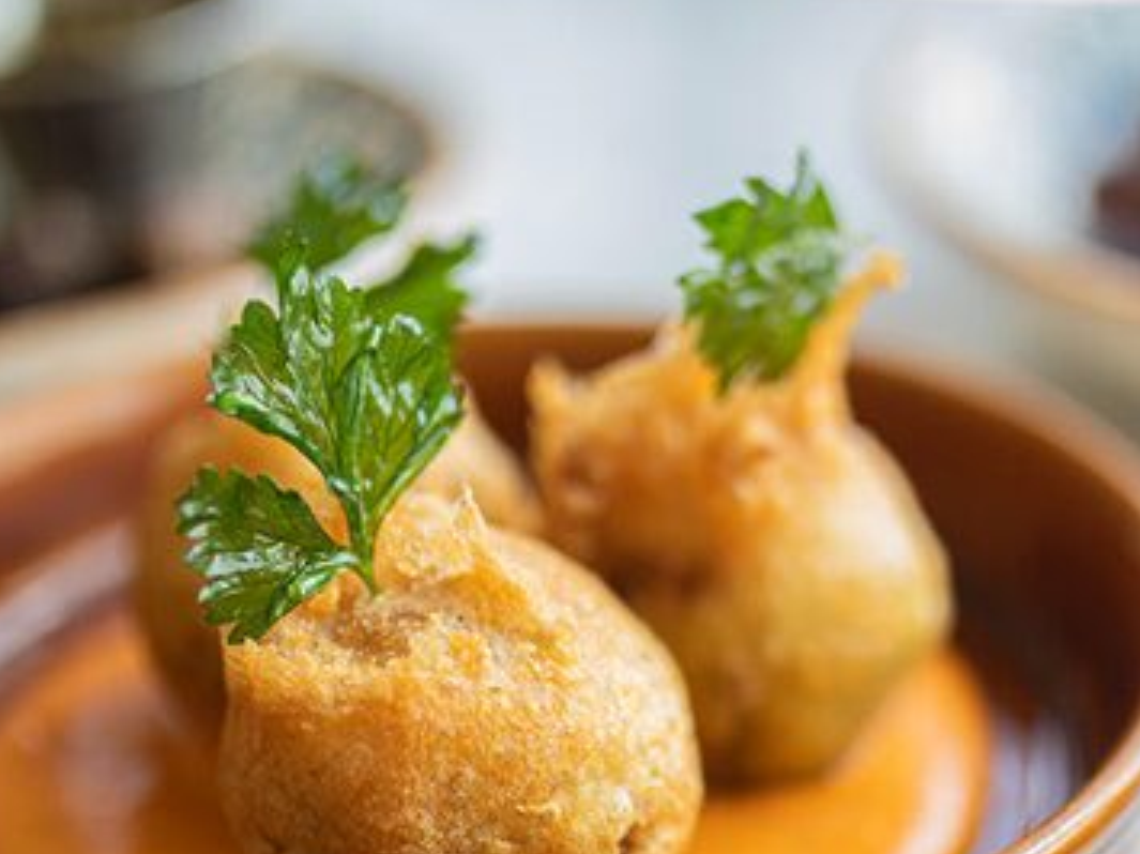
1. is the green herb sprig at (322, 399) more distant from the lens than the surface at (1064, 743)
No
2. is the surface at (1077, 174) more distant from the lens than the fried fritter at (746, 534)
Yes
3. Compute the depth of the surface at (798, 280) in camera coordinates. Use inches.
Looks like 14 in.
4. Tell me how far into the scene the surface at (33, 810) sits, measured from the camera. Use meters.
Close to 0.37 m.
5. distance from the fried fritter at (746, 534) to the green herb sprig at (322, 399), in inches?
Looks like 2 in.
